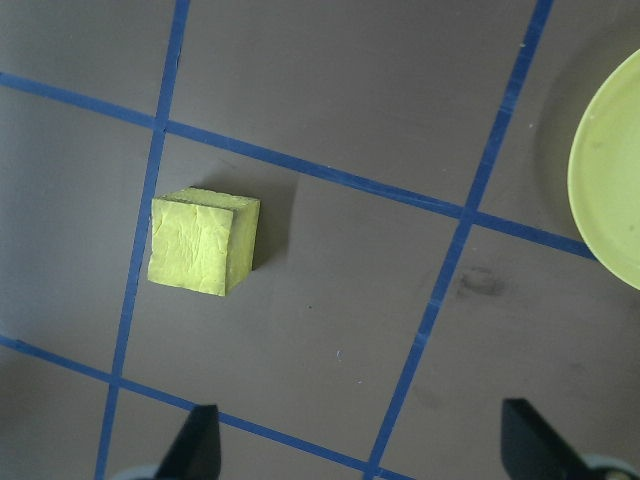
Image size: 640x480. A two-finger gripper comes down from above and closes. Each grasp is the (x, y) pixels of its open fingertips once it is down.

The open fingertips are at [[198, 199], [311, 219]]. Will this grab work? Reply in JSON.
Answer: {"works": false, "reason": "finger_hits_object"}

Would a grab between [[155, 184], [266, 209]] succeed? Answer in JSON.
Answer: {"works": true}

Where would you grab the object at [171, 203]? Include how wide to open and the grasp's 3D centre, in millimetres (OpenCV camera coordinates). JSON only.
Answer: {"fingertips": [[222, 181], [228, 297]], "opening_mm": 89, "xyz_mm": [-73, 2, 345]}

